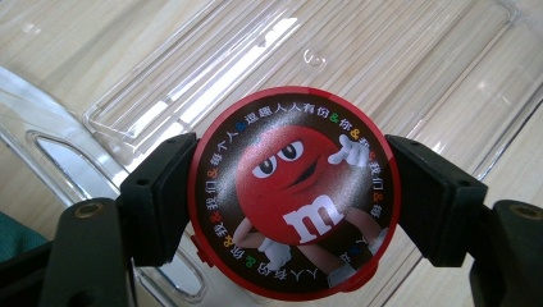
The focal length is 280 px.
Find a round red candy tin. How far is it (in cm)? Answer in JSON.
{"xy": [295, 178], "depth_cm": 7.1}
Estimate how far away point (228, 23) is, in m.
0.180
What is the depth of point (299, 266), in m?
0.070
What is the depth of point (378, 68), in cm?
17.8
